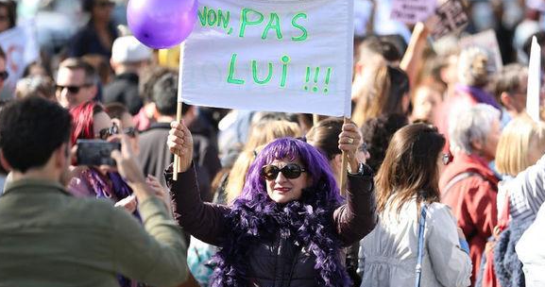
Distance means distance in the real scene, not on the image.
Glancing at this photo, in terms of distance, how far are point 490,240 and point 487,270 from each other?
31 centimetres

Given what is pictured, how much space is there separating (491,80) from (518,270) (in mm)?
7442

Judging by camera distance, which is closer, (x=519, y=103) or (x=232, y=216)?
(x=232, y=216)

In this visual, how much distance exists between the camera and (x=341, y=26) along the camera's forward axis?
11422 mm

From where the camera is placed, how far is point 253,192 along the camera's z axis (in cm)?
1125

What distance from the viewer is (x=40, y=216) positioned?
7829 mm

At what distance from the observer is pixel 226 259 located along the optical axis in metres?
10.8

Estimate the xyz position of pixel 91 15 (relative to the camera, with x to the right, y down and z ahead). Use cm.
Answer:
(-194, -137, 2589)

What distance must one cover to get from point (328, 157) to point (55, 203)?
5.42 metres

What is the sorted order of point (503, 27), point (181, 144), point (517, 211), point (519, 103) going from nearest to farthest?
point (181, 144) → point (517, 211) → point (519, 103) → point (503, 27)

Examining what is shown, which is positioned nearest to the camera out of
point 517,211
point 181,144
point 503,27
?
point 181,144

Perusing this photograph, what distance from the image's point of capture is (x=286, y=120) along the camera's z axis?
1606 cm

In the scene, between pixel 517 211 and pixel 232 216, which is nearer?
pixel 232 216

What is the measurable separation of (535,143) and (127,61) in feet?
25.5

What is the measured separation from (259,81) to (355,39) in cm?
1297

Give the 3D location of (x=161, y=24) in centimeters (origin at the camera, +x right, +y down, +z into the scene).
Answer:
(-52, -55, 1125)

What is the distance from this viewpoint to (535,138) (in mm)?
14235

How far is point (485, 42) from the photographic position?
2313 cm

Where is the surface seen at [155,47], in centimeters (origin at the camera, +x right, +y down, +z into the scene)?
(-58, -47, 1197)

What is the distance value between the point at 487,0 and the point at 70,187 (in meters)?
46.6

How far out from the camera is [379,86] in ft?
56.8

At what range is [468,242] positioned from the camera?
1423cm

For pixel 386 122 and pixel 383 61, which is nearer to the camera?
pixel 386 122
